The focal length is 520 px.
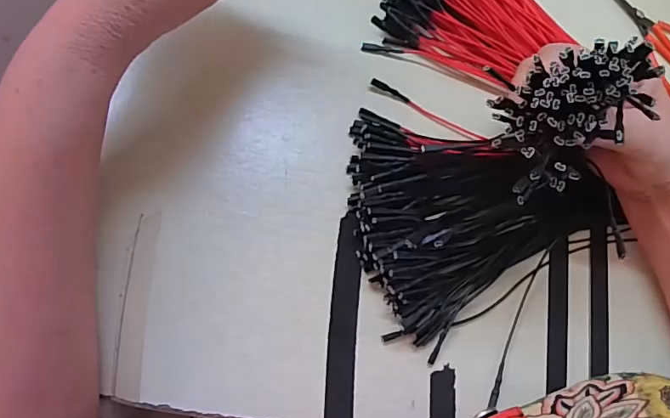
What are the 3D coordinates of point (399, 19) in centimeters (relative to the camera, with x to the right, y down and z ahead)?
(3.4, -11.5, 30.5)

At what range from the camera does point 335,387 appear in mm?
250

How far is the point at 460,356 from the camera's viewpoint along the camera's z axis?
267 mm

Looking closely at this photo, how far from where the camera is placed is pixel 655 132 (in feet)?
0.739

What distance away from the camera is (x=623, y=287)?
0.301 m

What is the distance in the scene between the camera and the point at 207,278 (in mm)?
253

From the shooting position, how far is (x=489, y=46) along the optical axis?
31.0cm

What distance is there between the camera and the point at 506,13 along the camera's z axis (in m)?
0.312

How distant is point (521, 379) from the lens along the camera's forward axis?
0.267 m

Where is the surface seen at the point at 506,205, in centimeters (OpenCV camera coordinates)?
(9.6, -0.2, 28.4)

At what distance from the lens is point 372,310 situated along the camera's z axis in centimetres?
26.4

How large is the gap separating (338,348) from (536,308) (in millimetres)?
119

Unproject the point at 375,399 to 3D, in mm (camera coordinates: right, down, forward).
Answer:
(17, 95, 252)
